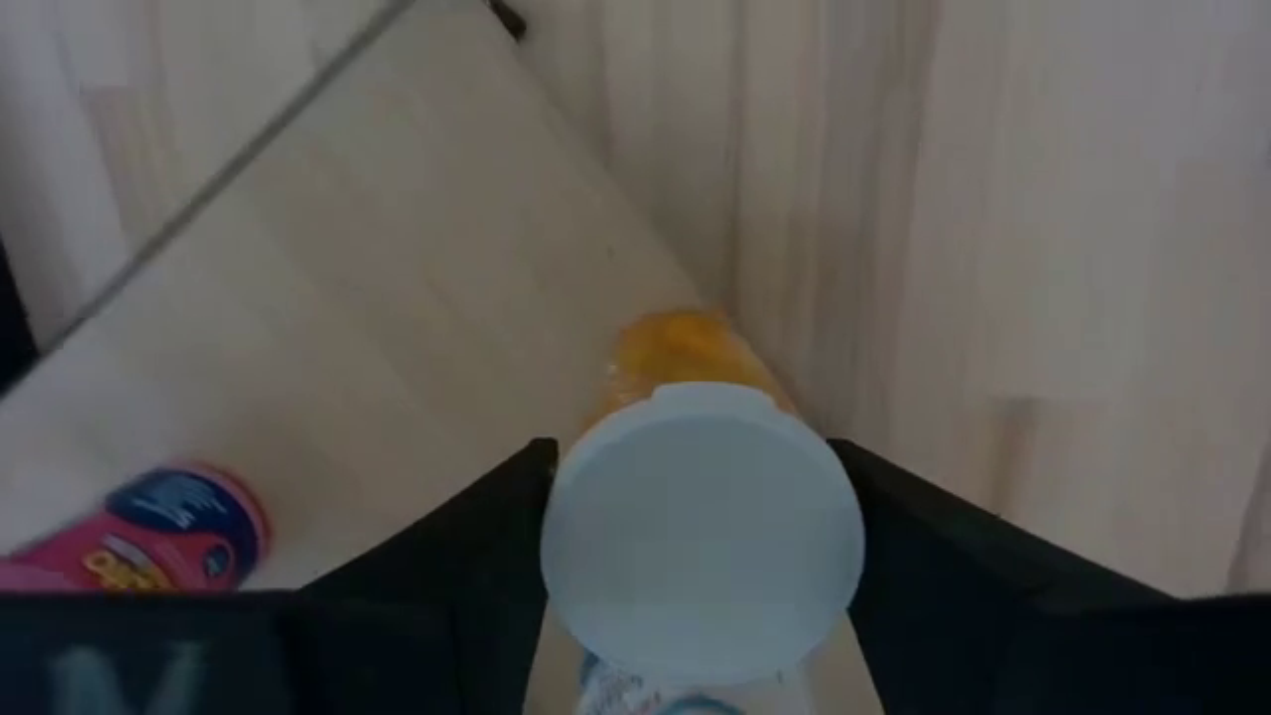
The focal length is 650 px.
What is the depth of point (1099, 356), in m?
0.19
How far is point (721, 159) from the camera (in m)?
0.18
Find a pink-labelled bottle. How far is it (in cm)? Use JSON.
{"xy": [173, 537], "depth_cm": 14.0}
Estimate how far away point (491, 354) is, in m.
0.15
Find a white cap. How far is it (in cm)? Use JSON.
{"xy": [704, 533], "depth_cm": 8.4}
